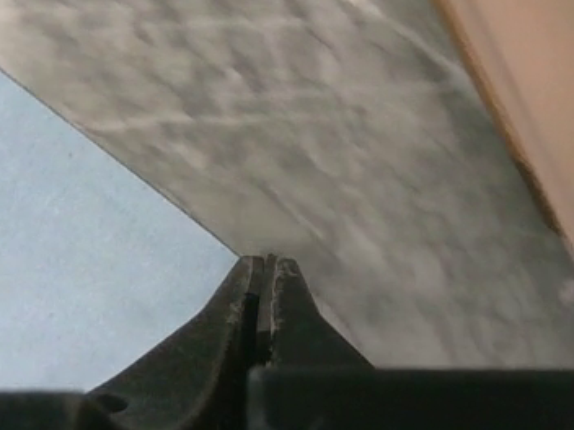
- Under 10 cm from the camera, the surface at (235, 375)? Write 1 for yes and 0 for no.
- 1
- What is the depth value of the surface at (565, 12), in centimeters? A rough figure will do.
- That's 14 cm.
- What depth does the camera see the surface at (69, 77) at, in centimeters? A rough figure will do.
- About 14 cm from the camera.
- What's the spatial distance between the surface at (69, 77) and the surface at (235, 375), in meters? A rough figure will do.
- Straight line: 0.09 m.
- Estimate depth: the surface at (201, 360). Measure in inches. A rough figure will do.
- Approximately 3 in.
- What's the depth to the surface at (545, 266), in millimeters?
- Somewhere near 154 mm.
